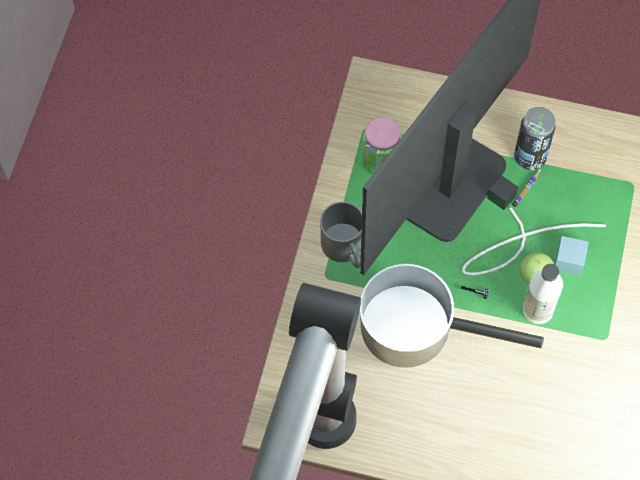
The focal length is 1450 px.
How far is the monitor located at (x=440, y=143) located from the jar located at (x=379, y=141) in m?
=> Approximately 0.17 metres
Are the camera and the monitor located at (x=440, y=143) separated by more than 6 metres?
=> Nope
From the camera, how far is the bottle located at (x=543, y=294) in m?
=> Approximately 2.58 metres
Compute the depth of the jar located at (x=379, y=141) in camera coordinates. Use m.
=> Approximately 2.73 metres
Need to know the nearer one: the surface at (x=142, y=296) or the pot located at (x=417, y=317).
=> The pot located at (x=417, y=317)
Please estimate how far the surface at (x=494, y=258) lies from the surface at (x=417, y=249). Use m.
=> Approximately 0.15 metres
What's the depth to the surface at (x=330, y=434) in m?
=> Approximately 2.58 metres
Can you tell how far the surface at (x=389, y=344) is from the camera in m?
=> Approximately 2.69 metres
